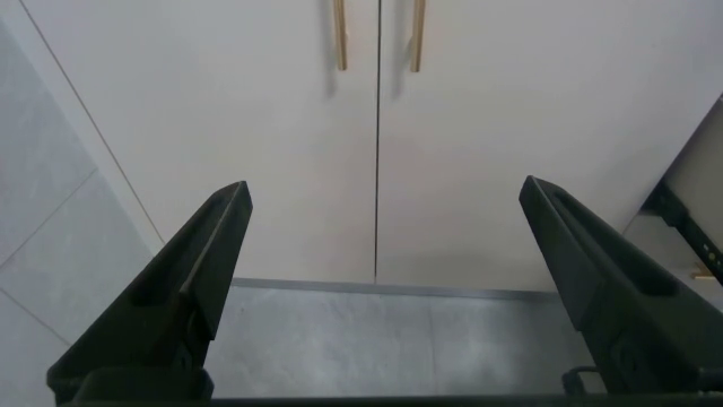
Prompt: When you look at this photo, can you tell me which of the two, the cabinet doors seen at (487, 169) or the point at (414, 379), is positioned farther away from the camera that took it?
Response: point at (414, 379)

Prompt: For the log: distance between the point at (367, 32) and the point at (414, 379)? Give it in cm. Number only.
Response: 58.9

Prompt: distance camera the point at (67, 251)
Give it in cm. Number only.
Response: 48.9

Prompt: Range to the point at (456, 60)? Give it in cm. Number only.
Response: 40.4

Prompt: How far apart, point to point, are the point at (67, 251) and the cabinet doors seen at (487, 169)? Give it in cm. Number only.
Response: 57.4

